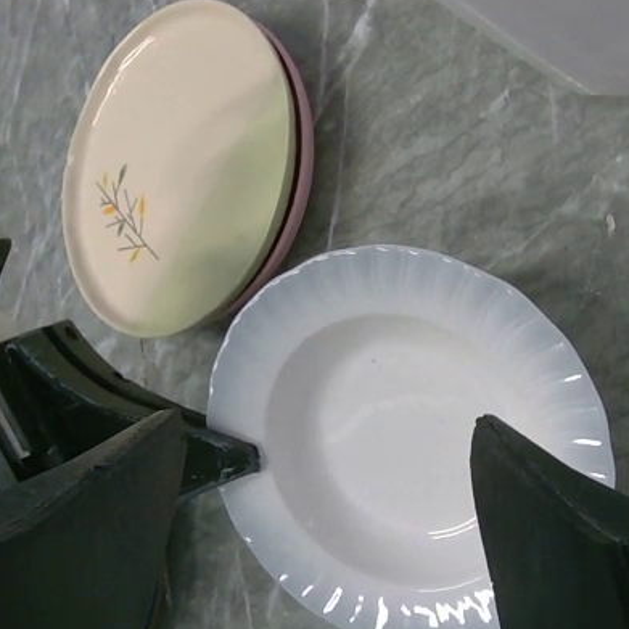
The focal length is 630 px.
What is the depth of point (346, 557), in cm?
30.2
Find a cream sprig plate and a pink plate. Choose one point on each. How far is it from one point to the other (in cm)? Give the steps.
Cream sprig plate: pixel (180, 160), depth: about 39.1 cm
Pink plate: pixel (306, 158), depth: about 34.6 cm
Offset in the image plane: about 8.2 cm
Depth offset = 39.1 - 34.6 = 4.5 cm
Total distance = sqrt(offset in the image plane^2 + depth offset^2) = sqrt(8.2^2 + 4.5^2) = 9.4 cm
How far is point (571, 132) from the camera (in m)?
0.285
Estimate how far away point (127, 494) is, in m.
0.113
